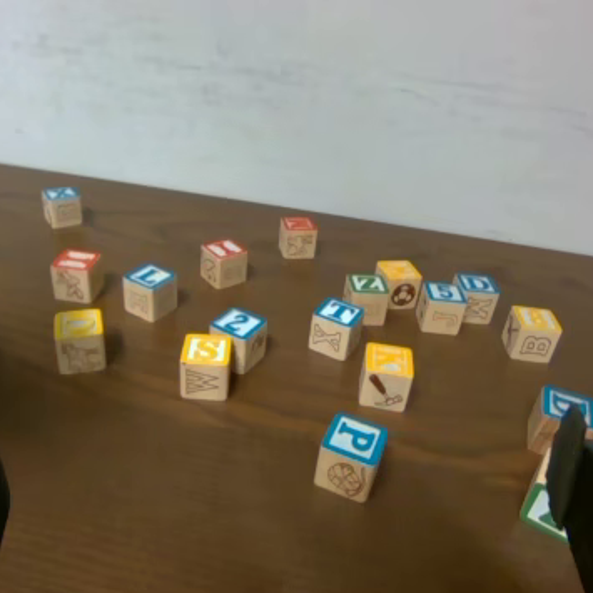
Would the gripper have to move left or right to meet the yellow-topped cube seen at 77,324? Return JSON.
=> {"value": "left"}
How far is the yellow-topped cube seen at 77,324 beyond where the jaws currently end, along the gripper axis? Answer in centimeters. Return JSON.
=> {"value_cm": 24.2}
